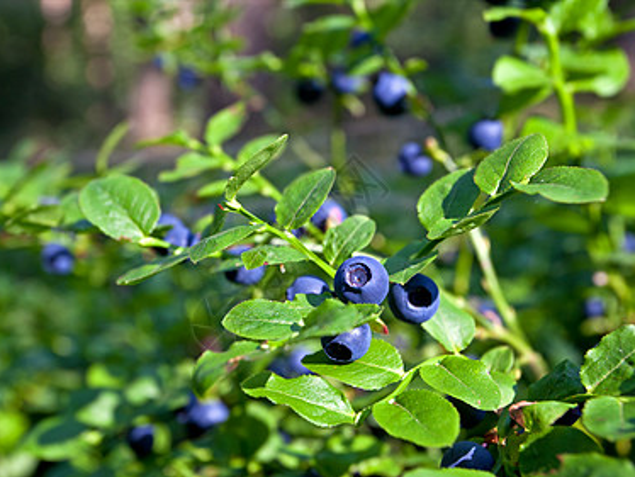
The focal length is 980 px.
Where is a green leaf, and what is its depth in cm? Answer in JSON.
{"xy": [303, 398], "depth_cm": 15.5}
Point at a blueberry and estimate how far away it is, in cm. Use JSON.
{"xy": [467, 457], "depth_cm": 15.4}
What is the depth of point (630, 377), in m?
0.149
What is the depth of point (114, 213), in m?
0.186
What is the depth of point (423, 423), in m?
0.146
